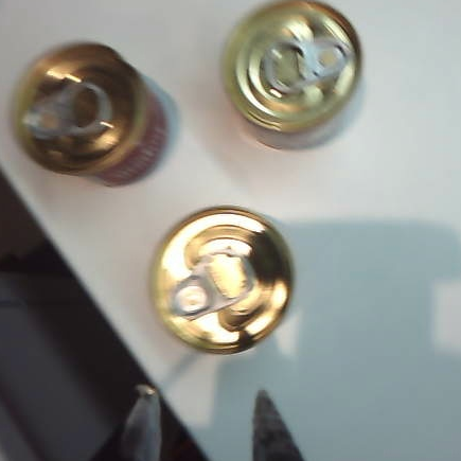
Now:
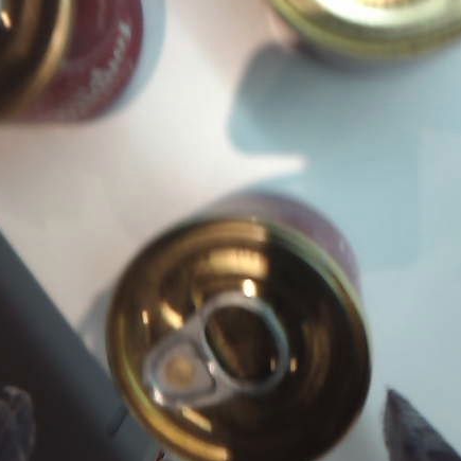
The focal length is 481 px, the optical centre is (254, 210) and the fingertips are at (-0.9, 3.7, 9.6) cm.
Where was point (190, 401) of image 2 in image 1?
[198, 315]
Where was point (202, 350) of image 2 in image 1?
[206, 283]
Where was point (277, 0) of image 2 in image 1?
[244, 112]
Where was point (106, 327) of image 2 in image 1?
[148, 277]
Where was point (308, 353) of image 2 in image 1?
[267, 279]
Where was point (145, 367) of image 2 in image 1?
[171, 298]
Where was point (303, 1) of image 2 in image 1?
[256, 112]
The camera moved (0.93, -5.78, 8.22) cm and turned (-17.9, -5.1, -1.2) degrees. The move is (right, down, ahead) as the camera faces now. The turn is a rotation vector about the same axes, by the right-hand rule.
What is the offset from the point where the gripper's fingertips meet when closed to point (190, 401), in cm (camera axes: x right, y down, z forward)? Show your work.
Same point in image 1: (198, 315)
Lens distortion: small
Corrected for the turn = (198, 315) rotated by (17.9, 5.1, 1.2) degrees = (241, 162)
Parallax in y = 162 − 401 = -239 px
Pixels from centre = 162 − 210 = -48 px
Depth = (focal length × move down − pixels from centre × move ahead) ÷ parallax = (481 × (-5.78) − (-48) × 8.22) ÷ (-239) = (-2780.18 − (-394.56)) ÷ (-239) = -2385.62 ÷ (-239) = 10.0 cm
Right of the camera = (x − centre x) × depth ÷ focal length = (190 − 254) × 10.0 ÷ 481 = -1.3 cm
Down from the camera = (y − centre y) × depth ÷ focal length = (401 − 210) × 10.0 ÷ 481 = 4.0 cm
From the fingertips = (right, down, depth) − fingertips = (-1.3, 4.0, 10.0) − (-0.9, 3.7, 9.6) = (-0.4, 0.3, 0.4) cm
Between the fingers? yes
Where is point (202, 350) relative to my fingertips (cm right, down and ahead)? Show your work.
Same point in image 1: (206, 283)
Lens distortion: small
Corrected for the turn = (206, 283) rotated by (17.9, 5.1, 1.2) degrees = (249, 131)
Parallax in y = 131 − 350 = -219 px
Pixels from centre = 131 − 210 = -79 px
Depth = (focal length × move down − pixels from centre × move ahead) ÷ parallax = (481 × (-5.78) − (-79) × 8.22) ÷ (-219) = (-2780.18 − (-649.38)) ÷ (-219) = -2130.8 ÷ (-219) = 9.7 cm
Right of the camera = (x − centre x) × depth ÷ focal length = (202 − 254) × 9.7 ÷ 481 = -1.0 cm
Down from the camera = (y − centre y) × depth ÷ focal length = (350 − 210) × 9.7 ÷ 481 = 2.8 cm
From the fingertips = (right, down, depth) − fingertips = (-1.0, 2.8, 9.7) − (-0.9, 3.7, 9.6) = (-0.1, -0.9, 0.1) cm
Between the fingers? maybe
